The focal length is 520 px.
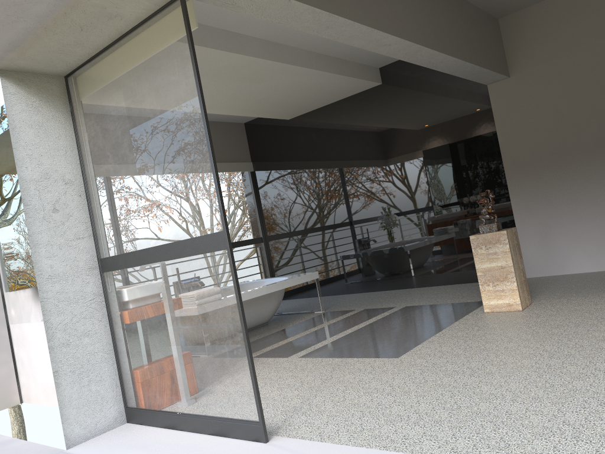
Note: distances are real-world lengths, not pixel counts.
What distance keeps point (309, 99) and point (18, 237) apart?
14.2ft

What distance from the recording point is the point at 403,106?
6.88 m

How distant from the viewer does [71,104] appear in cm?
345

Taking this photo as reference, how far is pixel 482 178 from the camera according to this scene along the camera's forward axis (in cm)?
633

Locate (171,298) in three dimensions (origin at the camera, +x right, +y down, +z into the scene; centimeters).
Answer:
(-53, 31, 214)

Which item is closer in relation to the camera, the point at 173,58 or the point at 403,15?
the point at 403,15

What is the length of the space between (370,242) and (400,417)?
4.88 metres

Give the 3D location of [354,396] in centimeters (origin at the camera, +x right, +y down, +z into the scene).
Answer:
(31, 102, 306)

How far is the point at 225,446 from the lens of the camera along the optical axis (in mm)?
2674

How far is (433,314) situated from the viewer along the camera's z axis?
5.02 metres

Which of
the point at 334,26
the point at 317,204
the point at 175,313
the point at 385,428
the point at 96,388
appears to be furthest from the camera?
the point at 317,204

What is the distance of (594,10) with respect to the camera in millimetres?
5434

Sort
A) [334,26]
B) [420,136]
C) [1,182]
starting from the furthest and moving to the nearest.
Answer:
1. [420,136]
2. [1,182]
3. [334,26]

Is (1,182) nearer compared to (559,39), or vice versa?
(1,182)

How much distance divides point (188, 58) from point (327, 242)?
13.0ft

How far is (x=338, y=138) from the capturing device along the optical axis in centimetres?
758

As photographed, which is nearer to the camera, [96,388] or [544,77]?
[96,388]

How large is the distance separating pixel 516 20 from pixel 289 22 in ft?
12.3

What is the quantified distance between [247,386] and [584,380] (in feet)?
5.79

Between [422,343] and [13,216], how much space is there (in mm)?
3192

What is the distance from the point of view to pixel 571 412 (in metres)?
2.29

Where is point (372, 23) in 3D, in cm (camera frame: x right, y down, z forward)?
(49, -139, 367)

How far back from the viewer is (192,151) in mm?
3904
